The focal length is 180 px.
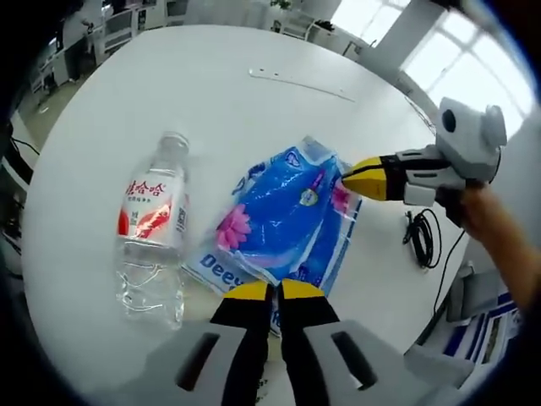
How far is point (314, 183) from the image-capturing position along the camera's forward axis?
167 millimetres

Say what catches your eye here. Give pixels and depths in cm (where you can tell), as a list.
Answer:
- clear water bottle (152, 228)
- black cable (422, 237)
- white round table (228, 101): 23.8 cm
- blue plastic packet (283, 220): 14.0 cm
- long white strip (302, 82): 34.4 cm

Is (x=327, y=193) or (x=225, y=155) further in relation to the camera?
(x=225, y=155)

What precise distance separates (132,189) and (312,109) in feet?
1.021

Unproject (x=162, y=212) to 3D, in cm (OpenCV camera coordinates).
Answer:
(-7.3, 0.8, 10.0)

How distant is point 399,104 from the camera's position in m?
0.681

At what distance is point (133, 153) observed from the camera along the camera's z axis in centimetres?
15.8

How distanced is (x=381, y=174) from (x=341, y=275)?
11.8 centimetres

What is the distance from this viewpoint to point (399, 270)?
0.699 ft

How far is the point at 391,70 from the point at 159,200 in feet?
6.322

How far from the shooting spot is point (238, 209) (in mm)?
134

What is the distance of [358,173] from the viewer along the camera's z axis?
165 millimetres

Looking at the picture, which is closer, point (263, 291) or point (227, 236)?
point (263, 291)

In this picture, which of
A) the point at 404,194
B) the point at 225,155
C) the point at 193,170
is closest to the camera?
the point at 404,194

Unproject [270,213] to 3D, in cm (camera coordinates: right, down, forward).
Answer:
(-0.3, 1.0, 13.9)

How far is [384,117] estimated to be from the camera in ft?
1.439

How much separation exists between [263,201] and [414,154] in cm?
17.4

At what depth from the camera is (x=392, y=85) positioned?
3.717 ft
